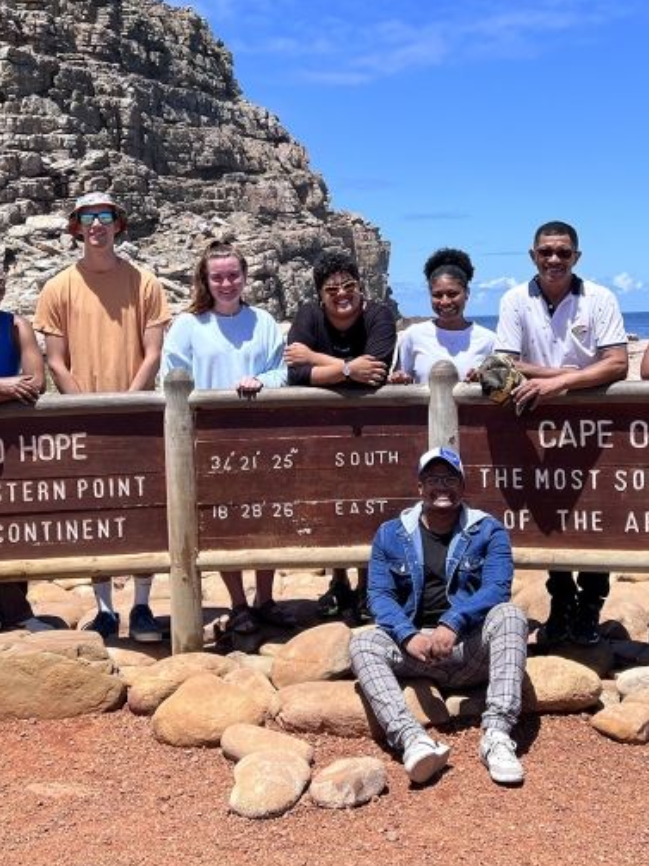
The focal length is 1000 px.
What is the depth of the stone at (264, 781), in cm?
435.5
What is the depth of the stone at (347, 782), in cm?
434.4
